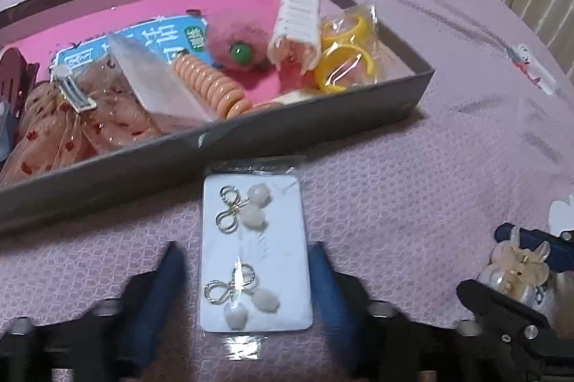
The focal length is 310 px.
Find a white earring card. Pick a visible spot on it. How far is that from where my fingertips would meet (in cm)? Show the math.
Where the fingertips would meet: at (242, 256), depth ≈ 13.1 cm
White earring card: at (253, 252), depth ≈ 10.6 cm
Ahead = object depth - fingertip depth = 10.6 - 13.1 = -2.5 cm
Right of the fingertips ≈ 0.4 cm
Down from the fingertips ≈ -0.8 cm
Straight-line distance = √(ahead² + right² + down²) = √((-2.5)² + 0.4² + (-0.8)²) = 2.7 cm
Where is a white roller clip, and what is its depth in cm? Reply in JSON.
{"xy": [295, 24], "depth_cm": 15.9}
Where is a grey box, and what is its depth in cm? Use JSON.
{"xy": [163, 178], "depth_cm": 12.4}
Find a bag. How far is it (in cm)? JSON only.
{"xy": [344, 52], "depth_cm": 16.6}
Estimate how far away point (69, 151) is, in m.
0.123
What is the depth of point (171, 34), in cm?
20.5
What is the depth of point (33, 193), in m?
0.098
